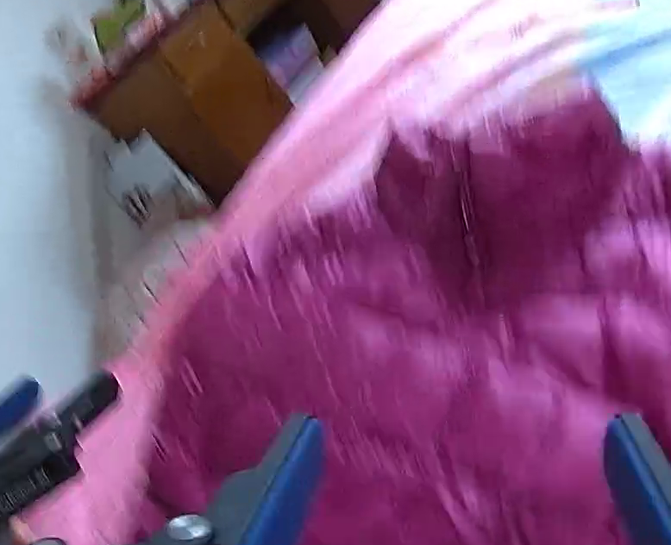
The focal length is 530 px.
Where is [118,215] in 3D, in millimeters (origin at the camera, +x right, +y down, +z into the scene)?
(-827, -210, 1887)

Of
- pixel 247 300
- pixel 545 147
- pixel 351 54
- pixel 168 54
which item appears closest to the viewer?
pixel 545 147

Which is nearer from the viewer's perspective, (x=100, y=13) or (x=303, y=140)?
(x=303, y=140)

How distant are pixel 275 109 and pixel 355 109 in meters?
1.260

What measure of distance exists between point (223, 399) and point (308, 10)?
1.982m

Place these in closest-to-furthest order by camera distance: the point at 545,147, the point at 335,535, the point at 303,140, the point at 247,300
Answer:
the point at 335,535 < the point at 545,147 < the point at 247,300 < the point at 303,140

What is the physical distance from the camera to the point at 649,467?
83 mm

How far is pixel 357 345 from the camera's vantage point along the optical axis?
294 mm

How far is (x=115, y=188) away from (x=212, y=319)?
165.6cm

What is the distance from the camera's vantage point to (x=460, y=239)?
320 millimetres

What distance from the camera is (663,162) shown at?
10.74 inches

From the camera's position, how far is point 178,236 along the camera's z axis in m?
1.728

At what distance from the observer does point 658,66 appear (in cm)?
34.5

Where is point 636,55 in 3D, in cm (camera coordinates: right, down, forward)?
(24.3, -18.7, 36.9)

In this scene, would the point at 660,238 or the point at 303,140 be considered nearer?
the point at 660,238

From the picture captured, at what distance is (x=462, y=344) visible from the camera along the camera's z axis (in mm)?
263

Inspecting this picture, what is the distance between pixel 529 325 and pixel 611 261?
59 mm

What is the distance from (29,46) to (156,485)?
1.888 m

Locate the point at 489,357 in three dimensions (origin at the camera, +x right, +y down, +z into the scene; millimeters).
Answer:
(71, 40, 241)

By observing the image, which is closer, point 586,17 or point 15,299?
point 586,17

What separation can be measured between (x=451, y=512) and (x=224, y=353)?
21.5 centimetres

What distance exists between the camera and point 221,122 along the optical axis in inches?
63.45

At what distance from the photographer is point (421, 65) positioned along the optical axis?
1.861ft
